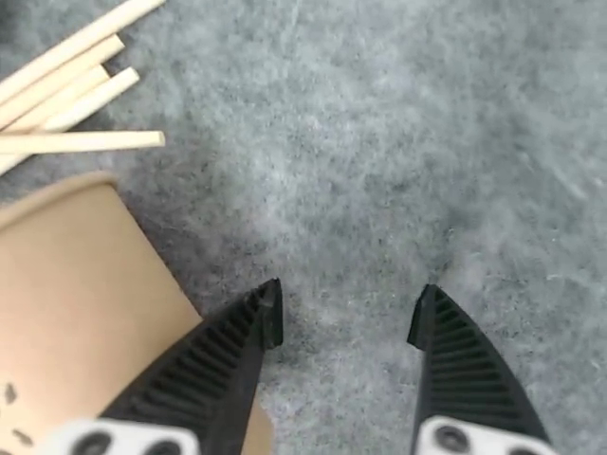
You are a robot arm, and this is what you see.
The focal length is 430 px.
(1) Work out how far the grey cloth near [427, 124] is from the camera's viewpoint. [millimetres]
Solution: About 143 millimetres
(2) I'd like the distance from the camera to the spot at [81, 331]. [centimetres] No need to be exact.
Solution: About 9 centimetres
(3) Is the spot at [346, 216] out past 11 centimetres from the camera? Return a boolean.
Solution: True
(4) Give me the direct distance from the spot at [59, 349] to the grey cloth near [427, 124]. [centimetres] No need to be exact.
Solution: About 12 centimetres
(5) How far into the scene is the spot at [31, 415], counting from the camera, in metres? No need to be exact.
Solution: About 0.09 metres
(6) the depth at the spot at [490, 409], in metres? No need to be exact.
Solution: About 0.08 metres
